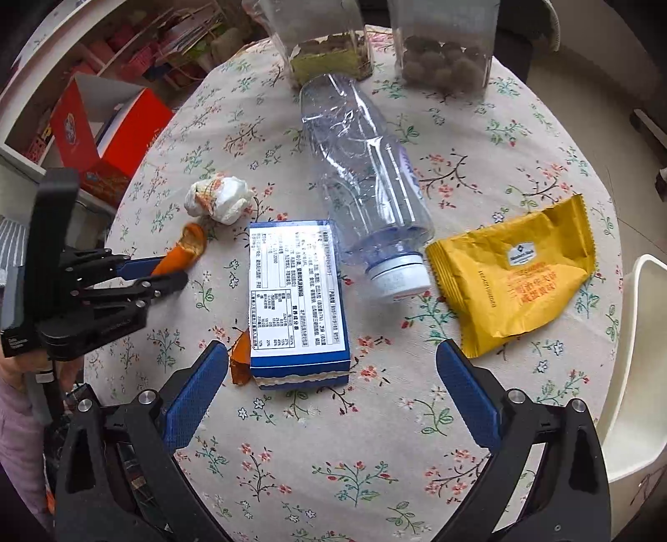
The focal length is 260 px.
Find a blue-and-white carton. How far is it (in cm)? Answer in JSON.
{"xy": [296, 300], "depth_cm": 14.7}
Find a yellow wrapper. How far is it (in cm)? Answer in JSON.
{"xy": [517, 279], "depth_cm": 13.4}
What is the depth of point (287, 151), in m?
0.212
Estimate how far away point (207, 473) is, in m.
0.160
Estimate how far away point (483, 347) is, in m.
0.127
